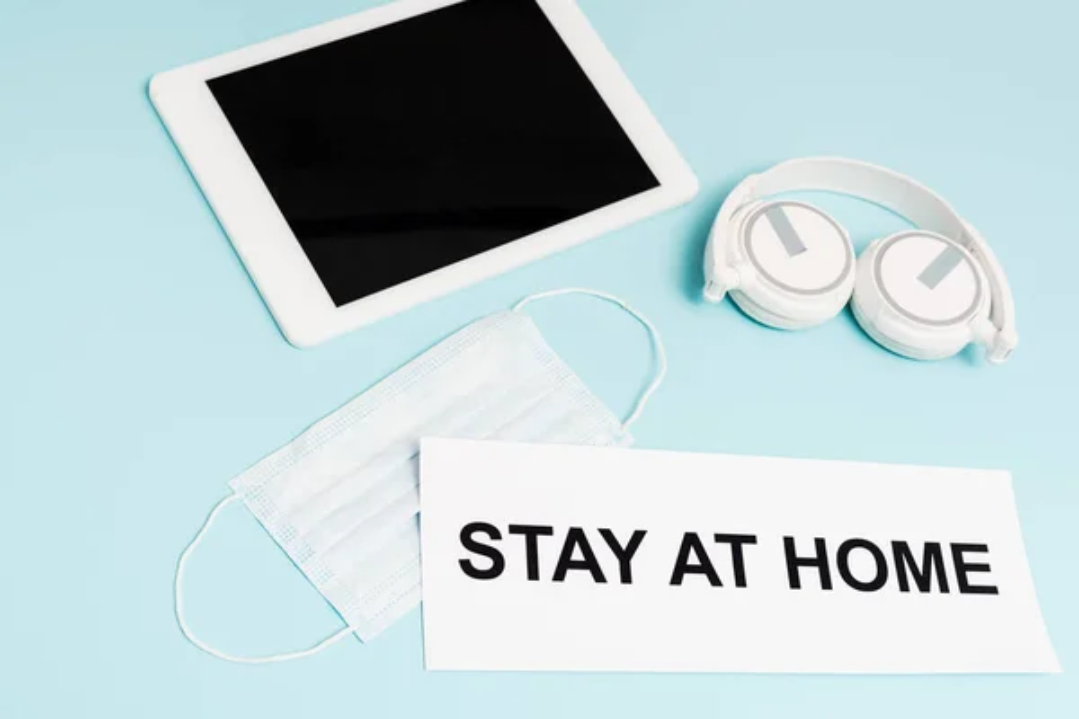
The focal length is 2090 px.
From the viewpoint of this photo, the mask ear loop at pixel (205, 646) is 39.3 inches away.
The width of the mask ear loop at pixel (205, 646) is 2.9 inches.
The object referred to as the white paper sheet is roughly 12.1 inches long.
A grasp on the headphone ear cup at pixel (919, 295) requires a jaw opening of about 2.9 inches.
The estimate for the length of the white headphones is 6.5 inches.
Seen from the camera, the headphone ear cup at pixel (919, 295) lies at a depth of 44.4 inches.
